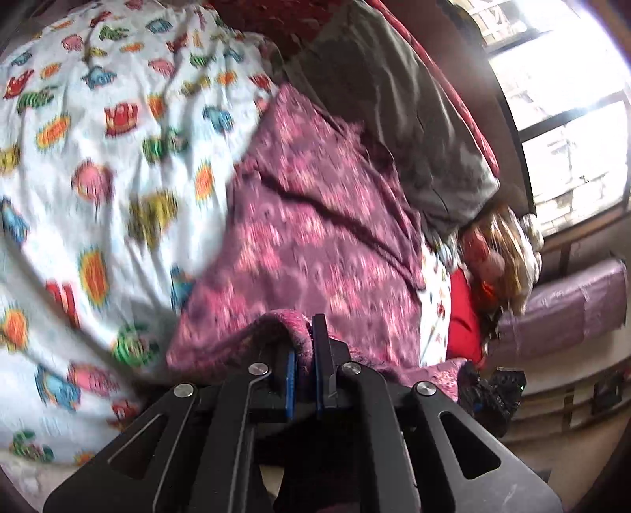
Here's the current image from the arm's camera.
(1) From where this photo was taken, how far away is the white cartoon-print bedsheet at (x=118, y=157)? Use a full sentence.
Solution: The distance between the camera and the white cartoon-print bedsheet at (x=118, y=157) comes out to 15.6 cm.
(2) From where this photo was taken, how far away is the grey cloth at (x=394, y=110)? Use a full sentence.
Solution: The distance between the camera and the grey cloth at (x=394, y=110) comes out to 38.0 cm.
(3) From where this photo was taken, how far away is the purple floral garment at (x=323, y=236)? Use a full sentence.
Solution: The distance between the camera and the purple floral garment at (x=323, y=236) comes out to 30.6 cm.
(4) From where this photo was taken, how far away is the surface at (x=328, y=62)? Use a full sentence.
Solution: The distance between the camera and the surface at (x=328, y=62) comes out to 34.3 cm.
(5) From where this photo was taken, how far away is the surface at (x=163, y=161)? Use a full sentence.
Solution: The distance between the camera and the surface at (x=163, y=161) comes out to 18.4 cm.
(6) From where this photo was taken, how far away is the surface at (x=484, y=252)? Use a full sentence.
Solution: The distance between the camera and the surface at (x=484, y=252) comes out to 83.4 cm.
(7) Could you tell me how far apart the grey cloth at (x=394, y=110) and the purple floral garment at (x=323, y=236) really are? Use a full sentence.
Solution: The segment joining the grey cloth at (x=394, y=110) and the purple floral garment at (x=323, y=236) has a length of 30.4 cm.
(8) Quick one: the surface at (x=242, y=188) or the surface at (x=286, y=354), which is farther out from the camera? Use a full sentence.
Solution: As for the surface at (x=286, y=354) and the surface at (x=242, y=188), the farther away is the surface at (x=242, y=188).
